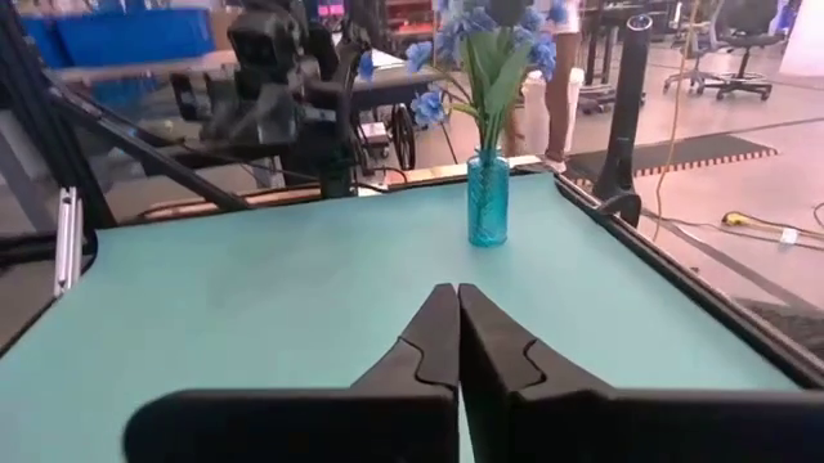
In the real world, how wide is the vase in m?
0.051m
What is the depth value of the vase in m?
0.515m
